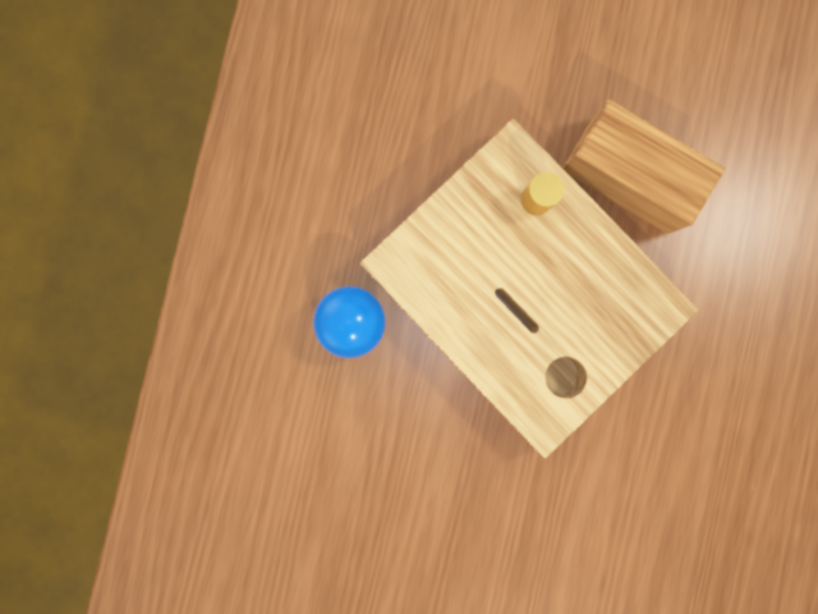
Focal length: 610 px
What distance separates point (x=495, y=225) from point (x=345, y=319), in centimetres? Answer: 10.3
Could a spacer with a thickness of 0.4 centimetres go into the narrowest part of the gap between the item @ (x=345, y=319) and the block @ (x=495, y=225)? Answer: Yes.
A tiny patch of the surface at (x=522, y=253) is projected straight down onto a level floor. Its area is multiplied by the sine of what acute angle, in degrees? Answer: 90
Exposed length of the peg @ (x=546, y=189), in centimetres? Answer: 2.7
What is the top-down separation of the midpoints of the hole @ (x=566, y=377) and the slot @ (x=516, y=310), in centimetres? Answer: 4.8
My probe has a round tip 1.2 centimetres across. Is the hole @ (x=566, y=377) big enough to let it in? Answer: Yes.
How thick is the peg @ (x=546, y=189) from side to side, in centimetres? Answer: 1.9
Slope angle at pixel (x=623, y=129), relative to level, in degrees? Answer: 0
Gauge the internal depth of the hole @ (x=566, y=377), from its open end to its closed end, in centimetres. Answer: 2.1
